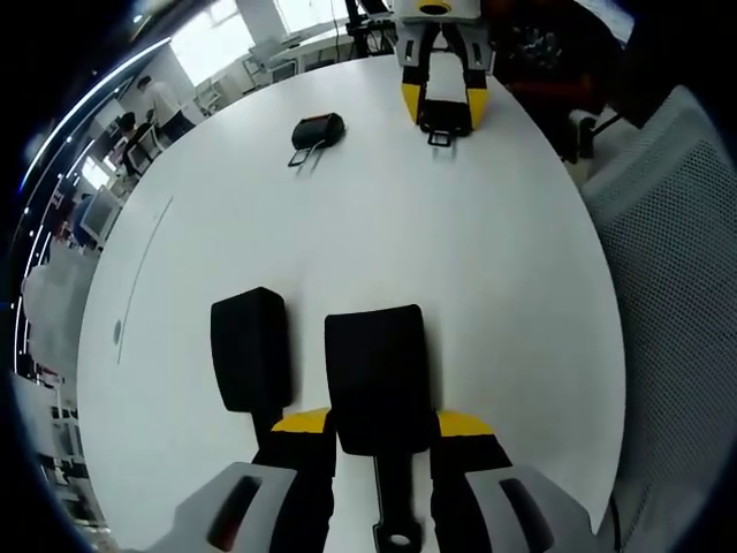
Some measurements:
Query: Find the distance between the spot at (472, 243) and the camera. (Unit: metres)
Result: 0.155 m.
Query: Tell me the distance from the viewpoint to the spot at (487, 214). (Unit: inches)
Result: 6.4 in.
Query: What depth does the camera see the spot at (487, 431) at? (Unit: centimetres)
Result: 7.4 cm.
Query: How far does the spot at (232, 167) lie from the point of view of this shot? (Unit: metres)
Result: 0.259 m.
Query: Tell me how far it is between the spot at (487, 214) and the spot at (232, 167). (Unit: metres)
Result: 0.322 m.
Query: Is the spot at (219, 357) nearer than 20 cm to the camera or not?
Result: Yes.
